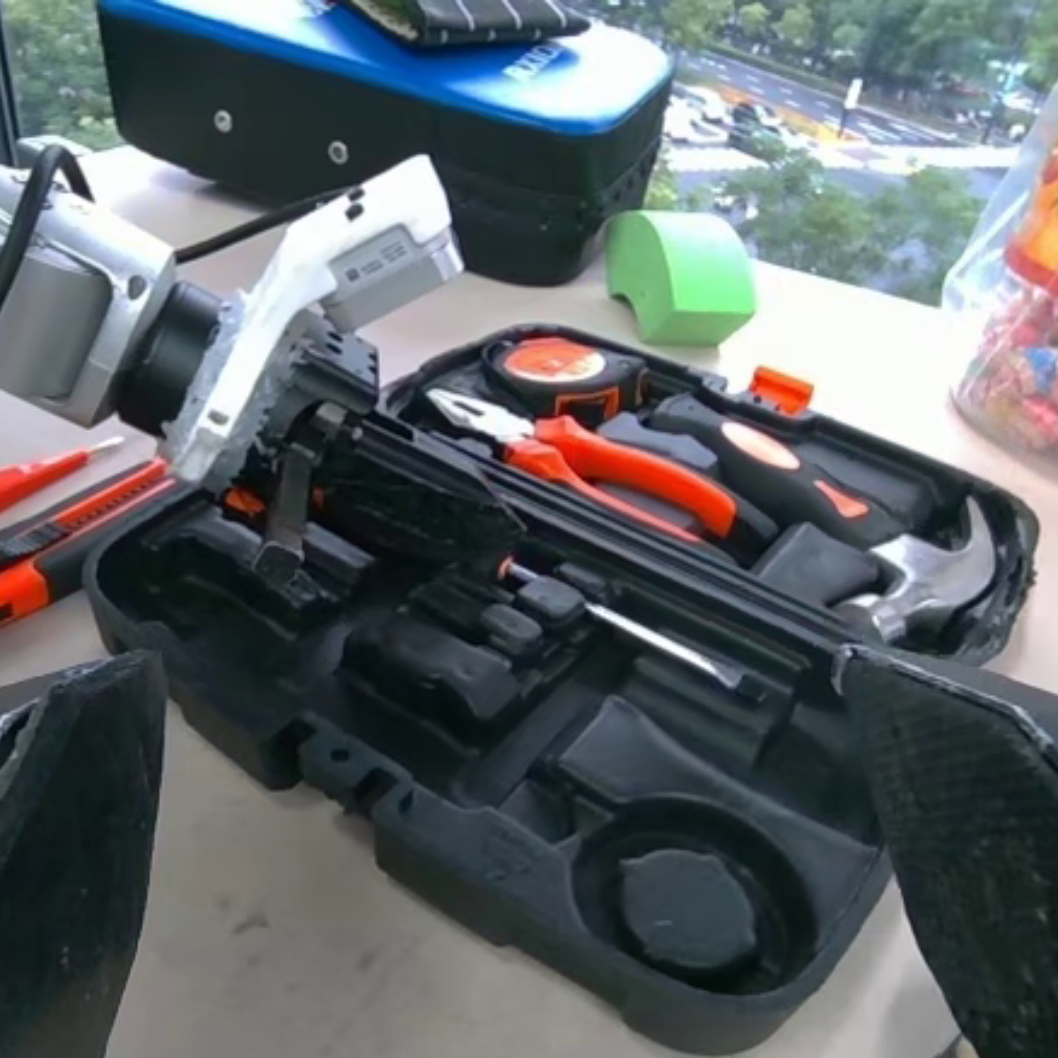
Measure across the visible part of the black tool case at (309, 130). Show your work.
True size: about 33.9 cm
Endpoints: (116, 113), (653, 163)
Size in pixels = sqrt((653 - 116)^2 + (163 - 113)^2) = 539 px
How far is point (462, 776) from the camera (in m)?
0.26
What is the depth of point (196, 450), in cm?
25.8
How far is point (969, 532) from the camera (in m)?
0.35
